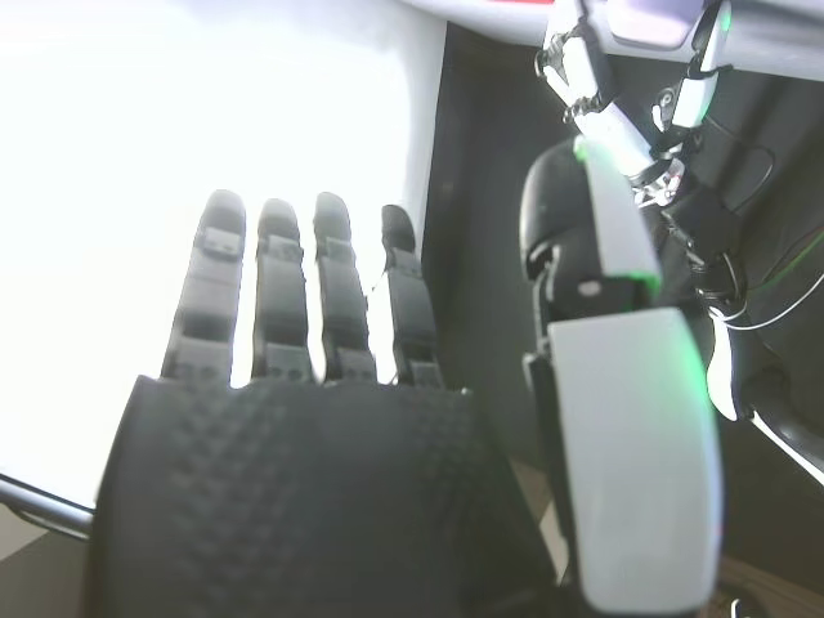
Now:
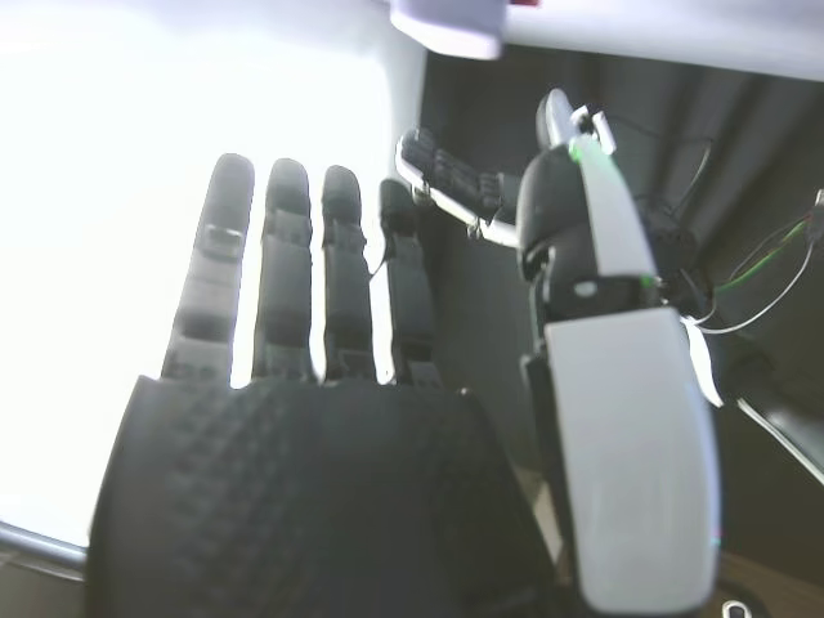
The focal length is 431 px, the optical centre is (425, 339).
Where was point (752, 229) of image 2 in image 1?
[770, 233]
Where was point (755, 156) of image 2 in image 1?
[774, 159]
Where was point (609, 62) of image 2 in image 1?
[628, 64]
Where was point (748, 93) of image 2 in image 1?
[768, 95]
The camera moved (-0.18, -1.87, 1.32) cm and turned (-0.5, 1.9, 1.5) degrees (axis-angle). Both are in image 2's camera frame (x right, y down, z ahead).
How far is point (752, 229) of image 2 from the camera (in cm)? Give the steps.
Match in image 1: (770, 233)
Lens distortion: too large to triangulate
Depth: about 86.7 cm
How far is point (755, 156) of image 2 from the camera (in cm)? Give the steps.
Match in image 1: (774, 159)
Lens distortion: too large to triangulate
Depth: about 80.0 cm
